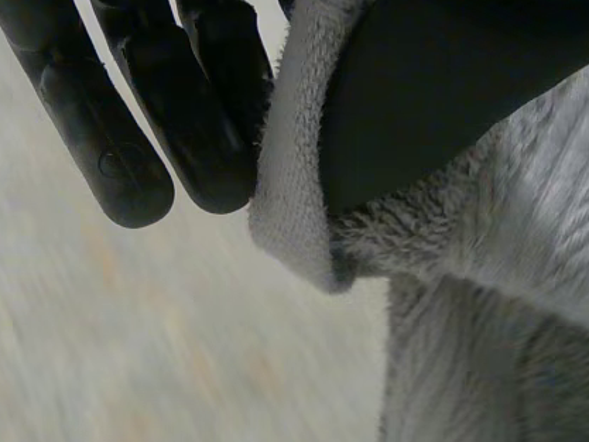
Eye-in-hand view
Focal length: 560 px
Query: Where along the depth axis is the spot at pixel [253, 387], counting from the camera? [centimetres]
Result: 55.9 centimetres
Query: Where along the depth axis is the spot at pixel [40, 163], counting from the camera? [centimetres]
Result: 61.5 centimetres
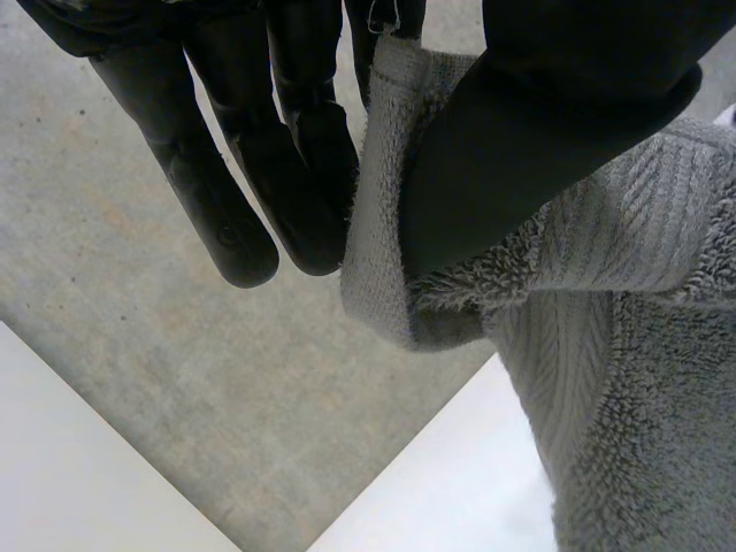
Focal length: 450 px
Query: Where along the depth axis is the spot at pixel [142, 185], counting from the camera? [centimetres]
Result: 70.4 centimetres
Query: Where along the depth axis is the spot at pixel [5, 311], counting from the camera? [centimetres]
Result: 66.8 centimetres
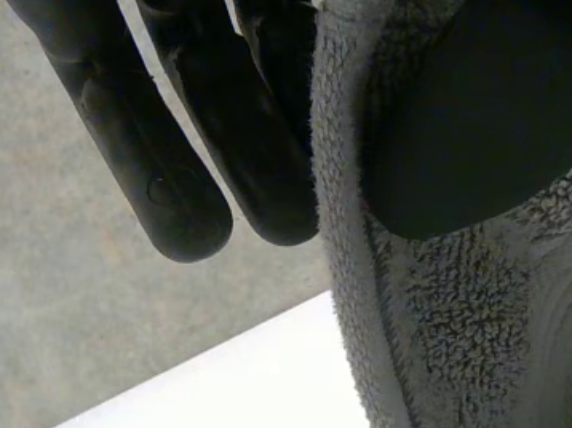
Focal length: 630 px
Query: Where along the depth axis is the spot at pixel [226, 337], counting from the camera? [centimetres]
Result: 72.7 centimetres
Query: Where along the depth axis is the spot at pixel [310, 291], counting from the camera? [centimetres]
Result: 74.3 centimetres
